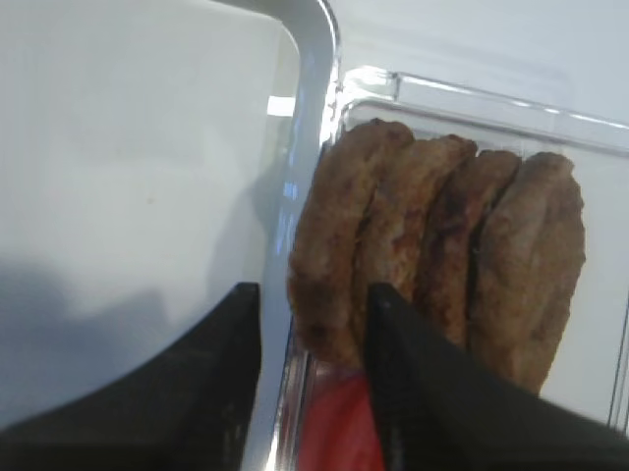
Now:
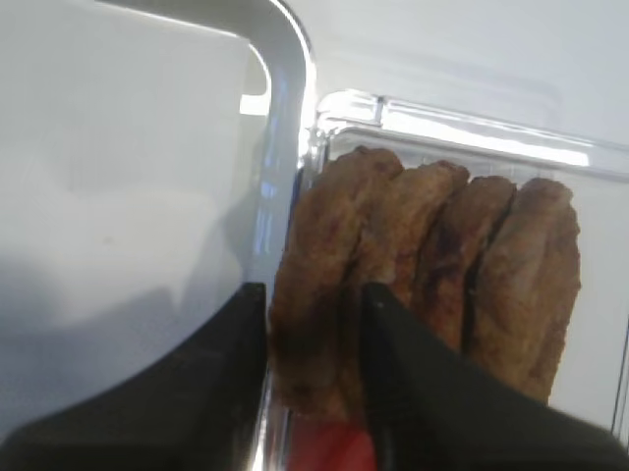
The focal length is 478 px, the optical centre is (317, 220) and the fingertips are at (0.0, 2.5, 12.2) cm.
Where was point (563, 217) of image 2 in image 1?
[565, 187]
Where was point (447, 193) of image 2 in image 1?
[455, 163]
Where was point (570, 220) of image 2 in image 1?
[573, 192]
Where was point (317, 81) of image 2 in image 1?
[342, 60]
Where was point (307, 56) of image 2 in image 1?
[333, 34]
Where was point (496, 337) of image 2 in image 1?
[497, 291]
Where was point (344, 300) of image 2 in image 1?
[357, 254]
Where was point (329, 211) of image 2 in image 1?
[345, 171]
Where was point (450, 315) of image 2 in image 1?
[455, 271]
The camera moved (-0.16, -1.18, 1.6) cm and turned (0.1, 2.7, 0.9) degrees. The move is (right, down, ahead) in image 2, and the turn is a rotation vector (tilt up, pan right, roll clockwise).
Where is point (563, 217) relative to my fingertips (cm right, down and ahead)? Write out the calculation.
Match in image 1: (565, 187)
Lens distortion: small
With the camera's turn undone = (565, 187) rotated by (-0.1, -2.7, -0.9) degrees = (537, 185)
Parallax in y = 185 - 217 = -32 px
Pixels from centre = 185 - 220 = -35 px
Depth = (focal length · move down - pixels from centre · move ahead) / parallax = (478 · (-1.18) - (-35) · 1.6) / (-32) = (-564.04 - (-56)) / (-32) = -508.04 / (-32) = 15.9 cm
Right of the camera = (x - centre x) · depth / focal length = (563 - 317) · 15.9 / 478 = 8.2 cm
Down from the camera = (y - centre y) · depth / focal length = (217 - 220) · 15.9 / 478 = -0.1 cm
From the fingertips = (right, down, depth) - fingertips = (8.2, -0.1, 15.9) - (0.0, 2.5, 12.2) = (8.2, -2.6, 3.7) cm
Is that point where the fingertips would close? no
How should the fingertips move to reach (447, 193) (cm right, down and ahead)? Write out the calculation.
Match in image 1: (455, 163)
Lens distortion: small
With the camera's turn undone = (455, 163) rotated by (-0.1, -2.7, -0.9) degrees = (430, 163)
Parallax in y = 163 - 193 = -30 px
Pixels from centre = 163 - 220 = -57 px
Depth = (focal length · move down - pixels from centre · move ahead) / parallax = (478 · (-1.18) - (-57) · 1.6) / (-30) = (-564.04 - (-91.2)) / (-30) = -472.84 / (-30) = 15.8 cm
Right of the camera = (x - centre x) · depth / focal length = (447 - 317) · 15.8 / 478 = 4.3 cm
Down from the camera = (y - centre y) · depth / focal length = (193 - 220) · 15.8 / 478 = -0.9 cm
From the fingertips = (right, down, depth) - fingertips = (4.3, -0.9, 15.8) - (0.0, 2.5, 12.2) = (4.3, -3.4, 3.6) cm
Is that point where the fingertips would close? no
